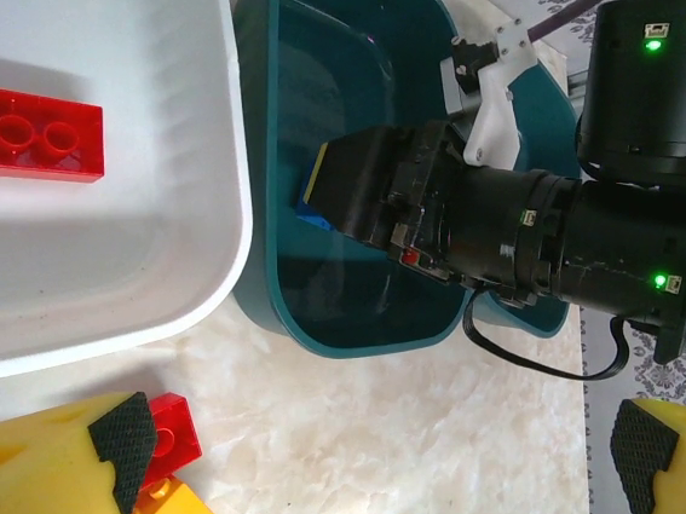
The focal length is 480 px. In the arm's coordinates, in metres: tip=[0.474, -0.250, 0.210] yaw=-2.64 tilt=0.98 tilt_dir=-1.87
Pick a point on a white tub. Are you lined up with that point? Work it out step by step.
White tub: at (119, 260)
Going straight down, the gripper lands at: (86, 361)
Offset right in the picture ≈ 0.009 m
Offset up in the picture ≈ 0.048 m
Picture right, in the arm's axes = (cos(yaw), sin(yaw)) = (cos(-2.64), sin(-2.64)) = (-0.877, -0.481)
Picture up, in the arm's axes = (-sin(yaw), cos(yaw)) = (0.481, -0.877)
Move = offset right · picture right + offset up · picture up = 0.009 · (-0.877, -0.481) + 0.048 · (0.481, -0.877) = (0.015, -0.046) m
Target = tip + move = (0.474, -0.250) + (0.015, -0.046) = (0.489, -0.296) m
Length of the move = √(0.015² + (-0.046)²) = 0.048 m
Lined up (within 0.02 m)? 0.048 ≥ 0.02, so no
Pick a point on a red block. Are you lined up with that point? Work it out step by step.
Red block: at (50, 136)
Going straight down, the gripper lands at: (86, 361)
Offset right in the picture ≈ -0.029 m
Offset up in the picture ≈ 0.096 m
Picture right, in the arm's axes = (cos(yaw), sin(yaw)) = (cos(-2.64), sin(-2.64)) = (-0.877, -0.481)
Picture up, in the arm's axes = (-sin(yaw), cos(yaw)) = (0.481, -0.877)
Move = offset right · picture right + offset up · picture up = -0.029 · (-0.877, -0.481) + 0.096 · (0.481, -0.877) = (0.072, -0.070) m
Target = tip + move = (0.474, -0.250) + (0.072, -0.070) = (0.546, -0.320) m
Length of the move = √(0.072² + (-0.070)²) = 0.100 m
Lined up (within 0.02 m)? 0.100 ≥ 0.02, so no
